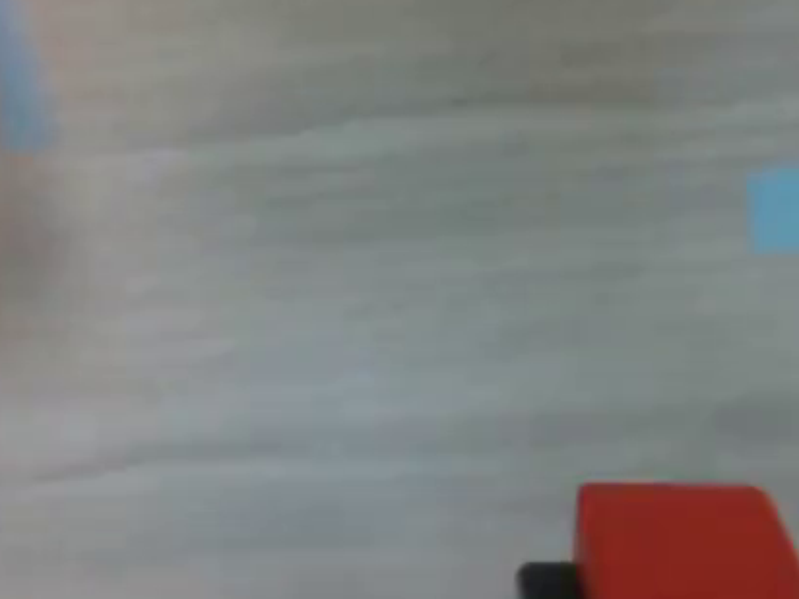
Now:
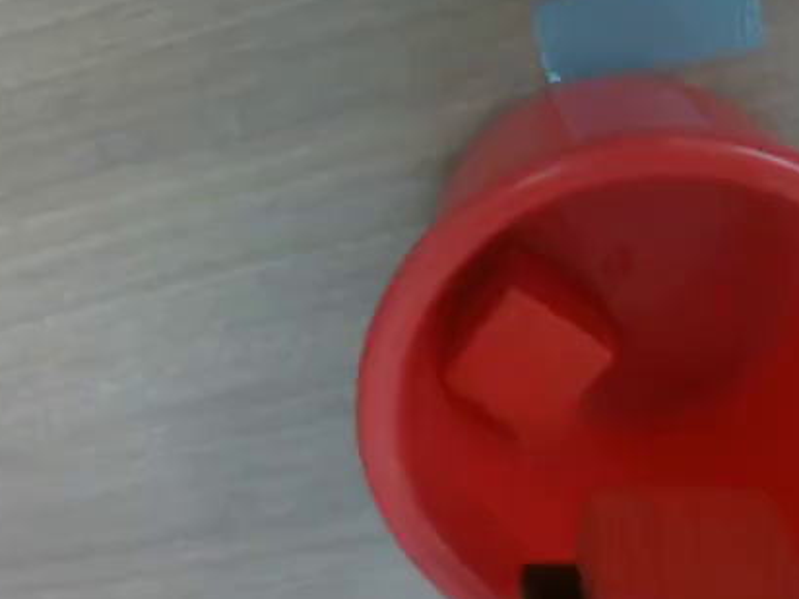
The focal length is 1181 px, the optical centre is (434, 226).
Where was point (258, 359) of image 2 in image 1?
out of view
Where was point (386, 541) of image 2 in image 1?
out of view
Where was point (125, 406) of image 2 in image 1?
out of view
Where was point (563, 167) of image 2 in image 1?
out of view
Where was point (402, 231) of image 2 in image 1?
out of view
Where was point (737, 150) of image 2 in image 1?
out of view
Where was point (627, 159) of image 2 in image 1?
out of view
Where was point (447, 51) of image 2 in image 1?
out of view
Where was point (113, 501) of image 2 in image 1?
out of view
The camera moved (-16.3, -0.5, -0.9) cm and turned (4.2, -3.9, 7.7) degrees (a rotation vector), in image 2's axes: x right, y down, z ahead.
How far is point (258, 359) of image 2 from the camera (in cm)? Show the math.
Same point in image 1: out of view, so can't triangulate
Estimated depth ≈ 26.8 cm
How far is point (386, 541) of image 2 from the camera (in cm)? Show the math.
Same point in image 1: out of view, so can't triangulate
Estimated depth ≈ 28.5 cm
